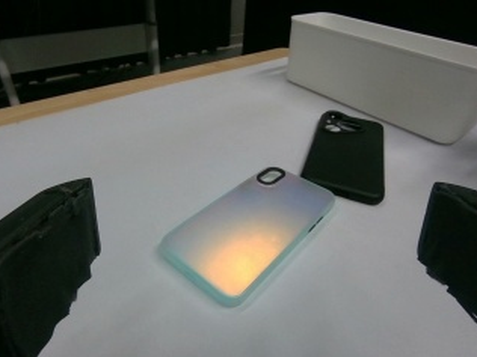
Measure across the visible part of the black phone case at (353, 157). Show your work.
True size ≈ 7.4 cm
Opposite edges: (312, 146), (383, 166)
Size in the image = sqrt((383 - 312)^2 + (166 - 146)^2) = 74 px
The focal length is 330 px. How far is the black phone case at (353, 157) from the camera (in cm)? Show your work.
Distance = focal length * true size / size in the image = 330 * 7.4 / 74 = 33.0 cm
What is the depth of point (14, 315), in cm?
6.0
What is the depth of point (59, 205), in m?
0.075
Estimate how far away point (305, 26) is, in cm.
46.2
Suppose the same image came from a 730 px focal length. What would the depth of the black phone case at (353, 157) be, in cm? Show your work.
Distance = focal length * true size / size in the image = 730 * 7.4 / 74 = 73.0 cm
